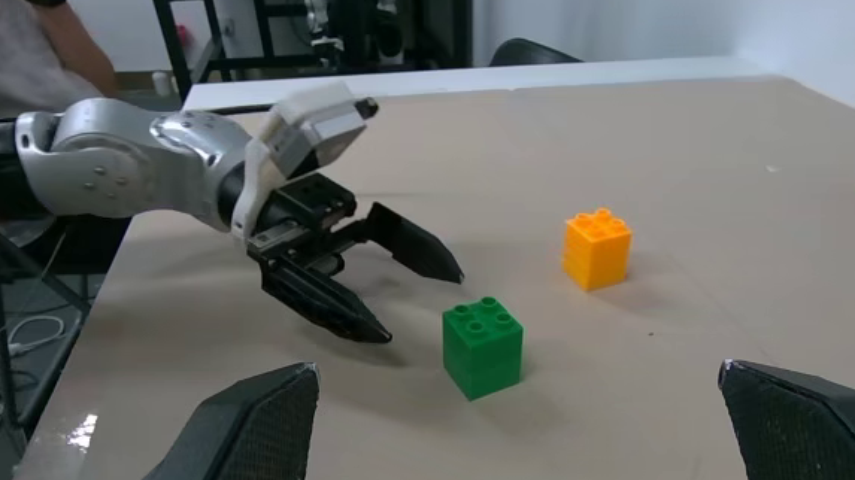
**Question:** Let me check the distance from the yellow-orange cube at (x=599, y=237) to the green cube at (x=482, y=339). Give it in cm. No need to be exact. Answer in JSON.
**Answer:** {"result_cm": 13}

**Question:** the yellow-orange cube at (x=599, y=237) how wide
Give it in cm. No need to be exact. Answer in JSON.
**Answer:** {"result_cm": 4}

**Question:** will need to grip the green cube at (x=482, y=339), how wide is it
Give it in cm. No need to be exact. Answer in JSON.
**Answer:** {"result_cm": 4}

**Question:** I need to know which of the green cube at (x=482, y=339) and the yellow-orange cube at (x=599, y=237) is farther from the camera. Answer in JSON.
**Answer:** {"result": "yellow-orange cube"}

